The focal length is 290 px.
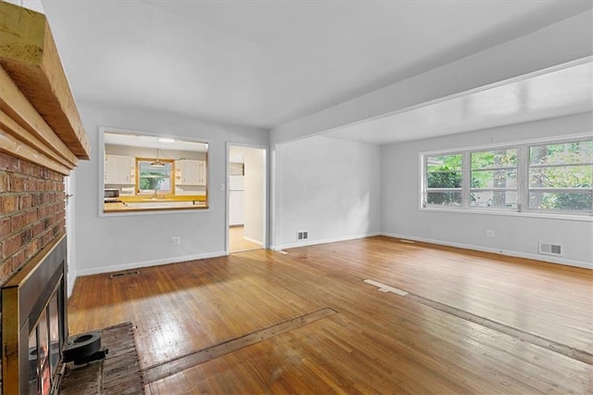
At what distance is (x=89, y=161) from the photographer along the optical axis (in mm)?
3998

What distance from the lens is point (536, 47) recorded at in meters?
2.24

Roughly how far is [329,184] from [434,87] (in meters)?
3.87

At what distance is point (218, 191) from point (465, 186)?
5.18m

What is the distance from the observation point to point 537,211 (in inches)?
203

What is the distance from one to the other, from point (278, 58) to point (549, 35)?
2154 millimetres

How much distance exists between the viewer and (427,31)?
2225 millimetres

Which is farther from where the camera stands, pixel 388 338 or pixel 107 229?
pixel 107 229

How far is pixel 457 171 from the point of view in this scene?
20.9 ft

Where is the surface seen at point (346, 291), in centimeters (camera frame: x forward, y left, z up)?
(343, -59, -113)

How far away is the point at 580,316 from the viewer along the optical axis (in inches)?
110

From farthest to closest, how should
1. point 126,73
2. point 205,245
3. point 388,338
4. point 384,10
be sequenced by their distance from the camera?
point 205,245
point 126,73
point 388,338
point 384,10

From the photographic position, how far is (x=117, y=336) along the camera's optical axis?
2.31 meters

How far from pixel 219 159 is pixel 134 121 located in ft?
4.59

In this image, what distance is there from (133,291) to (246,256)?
81.2 inches

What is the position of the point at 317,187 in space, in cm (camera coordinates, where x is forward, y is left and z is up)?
(640, -47, 22)

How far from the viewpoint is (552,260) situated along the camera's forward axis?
4895mm

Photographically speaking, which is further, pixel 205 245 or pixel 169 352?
pixel 205 245

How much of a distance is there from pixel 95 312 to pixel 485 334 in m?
3.61

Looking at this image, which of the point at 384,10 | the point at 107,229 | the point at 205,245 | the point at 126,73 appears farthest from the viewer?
the point at 205,245

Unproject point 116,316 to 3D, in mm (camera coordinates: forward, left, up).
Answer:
(2729, 1721, -1137)

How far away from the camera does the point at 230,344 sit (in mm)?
2268
